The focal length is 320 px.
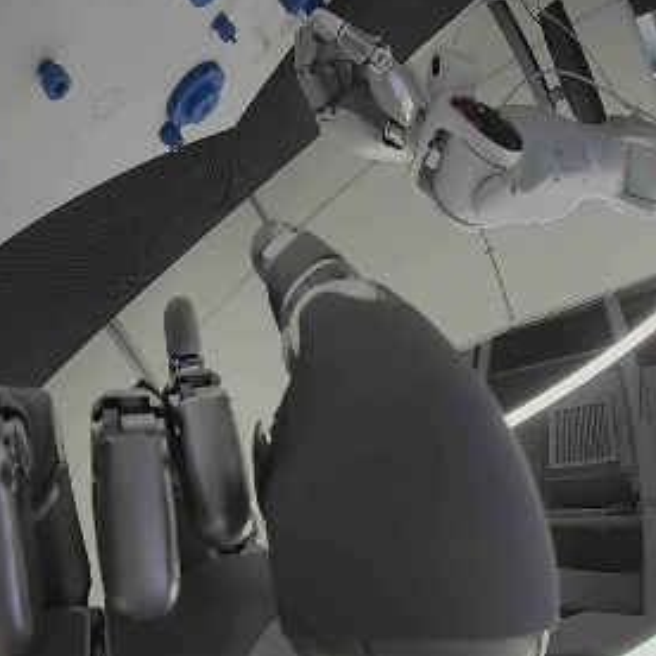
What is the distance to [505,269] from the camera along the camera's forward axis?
4.836 ft

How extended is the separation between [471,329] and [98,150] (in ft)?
5.463

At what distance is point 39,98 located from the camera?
0.114 metres

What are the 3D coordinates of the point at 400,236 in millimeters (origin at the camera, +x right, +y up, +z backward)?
(363, 362, -1577)

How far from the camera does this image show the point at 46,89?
96 millimetres

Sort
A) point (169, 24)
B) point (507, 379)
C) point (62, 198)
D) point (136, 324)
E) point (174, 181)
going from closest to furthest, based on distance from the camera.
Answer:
point (169, 24), point (62, 198), point (174, 181), point (136, 324), point (507, 379)

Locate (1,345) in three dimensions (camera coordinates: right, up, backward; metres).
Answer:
(-0.411, -0.007, -0.269)

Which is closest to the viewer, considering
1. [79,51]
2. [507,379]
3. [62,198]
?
[79,51]

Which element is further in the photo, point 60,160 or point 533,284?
point 533,284

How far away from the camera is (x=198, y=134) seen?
0.353 metres

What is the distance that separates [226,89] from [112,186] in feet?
0.502

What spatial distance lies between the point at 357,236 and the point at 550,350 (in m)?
2.664

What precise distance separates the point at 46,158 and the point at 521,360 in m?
3.669

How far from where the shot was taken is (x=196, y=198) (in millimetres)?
582

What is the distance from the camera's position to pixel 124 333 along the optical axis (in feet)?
3.507

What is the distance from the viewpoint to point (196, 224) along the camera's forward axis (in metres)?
0.760

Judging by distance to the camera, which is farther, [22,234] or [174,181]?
[174,181]

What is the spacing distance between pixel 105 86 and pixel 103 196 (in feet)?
0.500

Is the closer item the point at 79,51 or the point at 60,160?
the point at 79,51

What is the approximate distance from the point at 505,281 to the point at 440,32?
0.947 m

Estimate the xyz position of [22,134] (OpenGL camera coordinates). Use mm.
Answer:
(-170, 98, -119)

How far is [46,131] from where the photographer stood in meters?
0.137

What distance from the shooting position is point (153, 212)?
0.449 m
